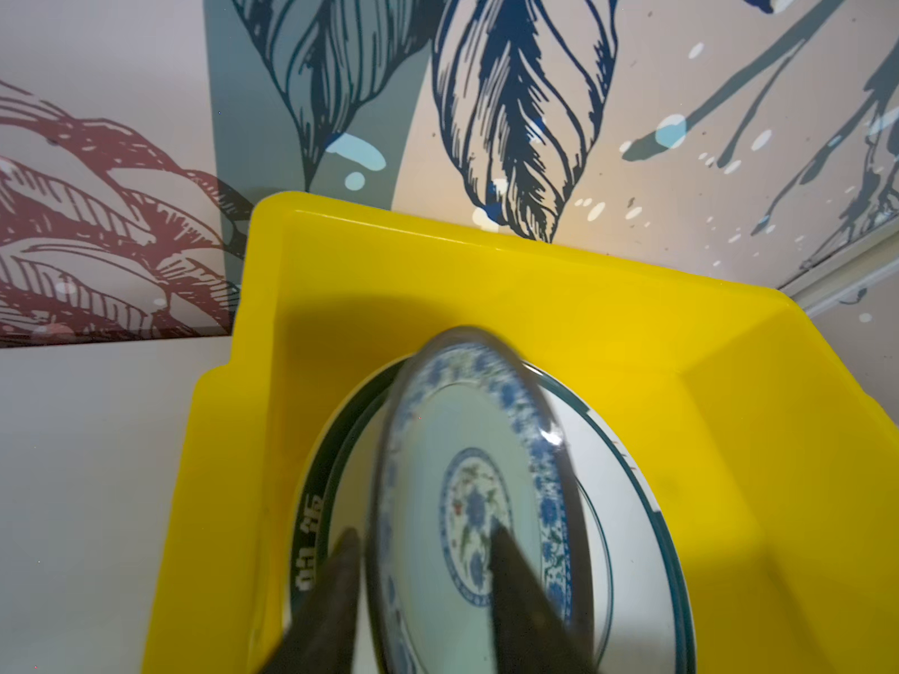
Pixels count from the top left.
Suppose a robot must pull the yellow plastic bin at <645, 327>, not push it, so it lines up with the image centre. Which side of the yellow plastic bin at <645, 327> should the gripper hold, left or right?
left
Would you need to subtract from the white dark-rimmed plate at <617, 496>'s x-coordinate to reach the centre's x?
yes
If you guide a person sharing the camera's view toward the yellow plastic bin at <645, 327> by clock directions, with 12 straight ahead, is it closer to 3 o'clock or 9 o'clock?
3 o'clock
